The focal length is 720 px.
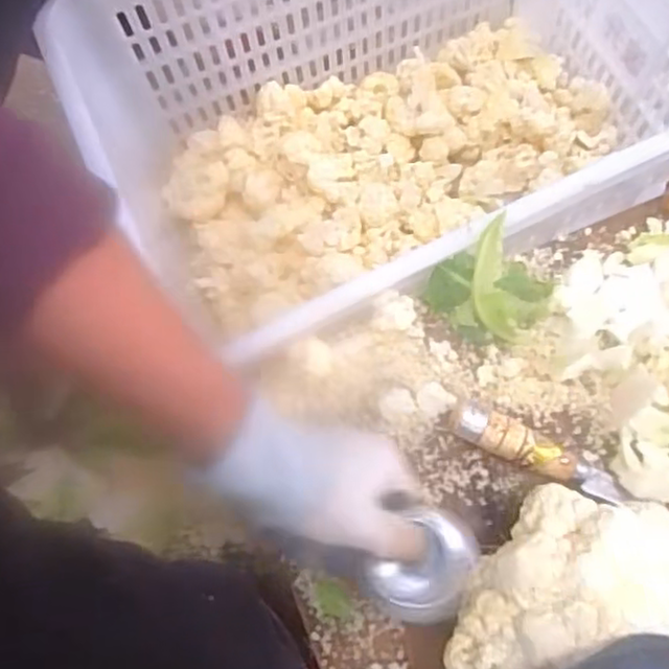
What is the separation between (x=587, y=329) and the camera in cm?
48.7

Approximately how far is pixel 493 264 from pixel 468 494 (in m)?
0.155

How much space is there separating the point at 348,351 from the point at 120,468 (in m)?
0.361

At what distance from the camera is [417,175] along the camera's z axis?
2.551 feet

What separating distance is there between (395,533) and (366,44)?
0.583 metres

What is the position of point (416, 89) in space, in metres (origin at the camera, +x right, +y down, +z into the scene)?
(0.096, -0.285, 0.809)

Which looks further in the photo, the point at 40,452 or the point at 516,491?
the point at 40,452

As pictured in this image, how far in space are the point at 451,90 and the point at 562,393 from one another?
17.51 inches

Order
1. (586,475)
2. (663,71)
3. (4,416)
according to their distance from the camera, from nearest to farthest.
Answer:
(586,475)
(663,71)
(4,416)

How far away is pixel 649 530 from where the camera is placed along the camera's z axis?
400 mm

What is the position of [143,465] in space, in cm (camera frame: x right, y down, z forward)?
(-19.6, 13.4, 76.4)

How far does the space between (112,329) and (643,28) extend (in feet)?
1.965

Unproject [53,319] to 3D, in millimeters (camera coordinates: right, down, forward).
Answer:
(-128, -8, 334)

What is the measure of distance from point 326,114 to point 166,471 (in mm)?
427

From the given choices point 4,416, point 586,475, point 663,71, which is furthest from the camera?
point 4,416

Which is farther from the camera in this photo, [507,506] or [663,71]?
[663,71]

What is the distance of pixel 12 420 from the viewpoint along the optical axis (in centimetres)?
76.1

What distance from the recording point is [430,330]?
51.2 cm

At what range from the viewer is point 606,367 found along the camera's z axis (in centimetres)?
49.0

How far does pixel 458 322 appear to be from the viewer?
0.508 metres

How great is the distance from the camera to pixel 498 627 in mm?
398

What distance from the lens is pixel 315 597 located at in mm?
483

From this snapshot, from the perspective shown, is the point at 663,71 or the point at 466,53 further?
the point at 466,53
